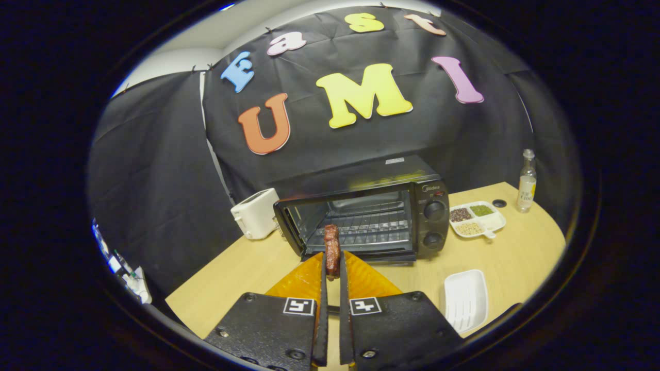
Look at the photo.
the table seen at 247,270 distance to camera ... 15.3 inches
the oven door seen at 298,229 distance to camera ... 15.1 inches
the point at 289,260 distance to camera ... 16.5 inches
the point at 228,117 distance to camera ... 29.9 inches
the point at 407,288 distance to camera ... 9.0 inches
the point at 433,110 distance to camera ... 20.6 inches
